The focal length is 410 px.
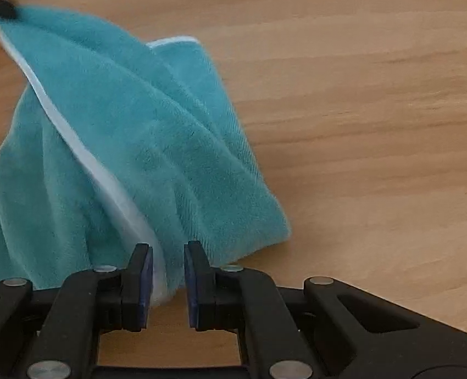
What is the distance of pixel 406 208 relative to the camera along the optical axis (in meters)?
0.221

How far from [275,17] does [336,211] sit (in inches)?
6.44

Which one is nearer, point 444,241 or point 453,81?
point 444,241

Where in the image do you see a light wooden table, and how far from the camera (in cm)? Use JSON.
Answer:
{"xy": [395, 119], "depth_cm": 24.6}

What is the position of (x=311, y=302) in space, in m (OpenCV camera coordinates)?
(0.018, 0.026, 0.090)

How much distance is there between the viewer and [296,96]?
0.863 ft

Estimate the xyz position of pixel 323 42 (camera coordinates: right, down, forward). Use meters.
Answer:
(0.068, -0.106, 0.279)

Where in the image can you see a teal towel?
(131, 130)

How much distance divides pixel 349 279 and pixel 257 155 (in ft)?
0.304

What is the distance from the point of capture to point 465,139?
0.763 feet

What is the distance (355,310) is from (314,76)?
211 mm

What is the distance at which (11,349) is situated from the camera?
0.068 meters

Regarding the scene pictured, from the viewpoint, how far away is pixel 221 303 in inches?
3.82

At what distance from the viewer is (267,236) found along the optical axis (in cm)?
19.7

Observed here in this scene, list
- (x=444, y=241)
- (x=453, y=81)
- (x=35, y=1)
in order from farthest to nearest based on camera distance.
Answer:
(x=35, y=1) → (x=453, y=81) → (x=444, y=241)

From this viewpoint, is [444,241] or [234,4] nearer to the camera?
[444,241]

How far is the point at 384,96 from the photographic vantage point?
254 millimetres

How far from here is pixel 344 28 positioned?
11.14 inches

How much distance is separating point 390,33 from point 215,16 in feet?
0.455
